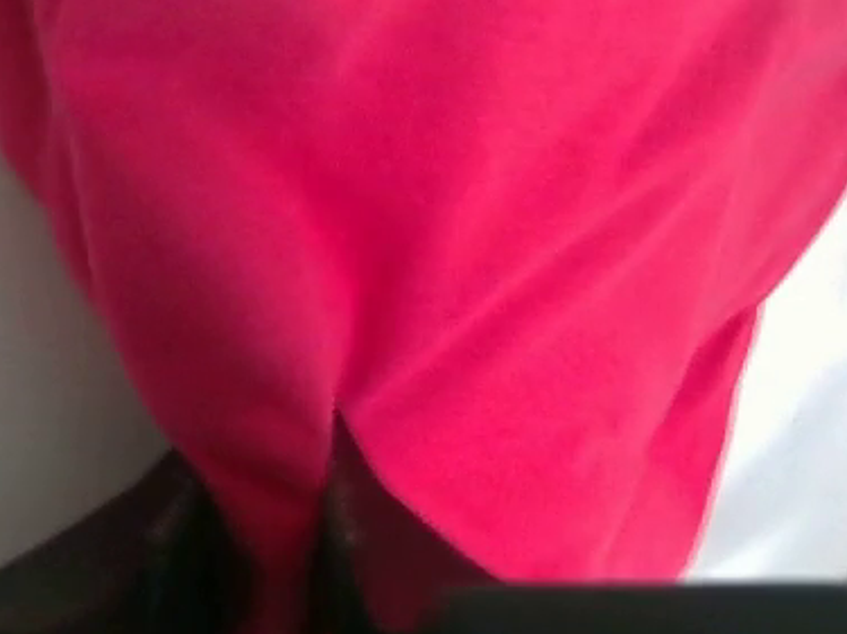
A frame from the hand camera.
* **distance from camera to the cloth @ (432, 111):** 12.4 cm
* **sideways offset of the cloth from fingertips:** 2.4 cm to the right
